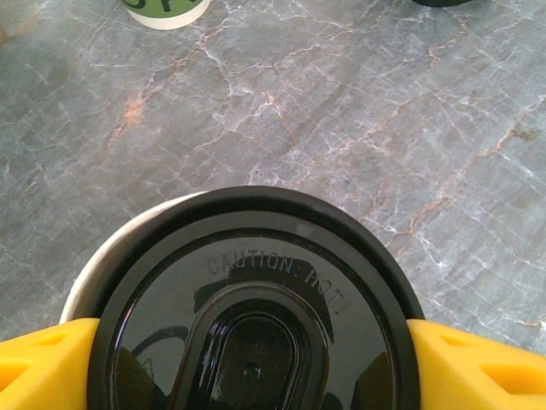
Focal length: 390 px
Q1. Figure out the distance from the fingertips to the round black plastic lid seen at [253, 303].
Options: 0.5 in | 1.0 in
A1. 0.5 in

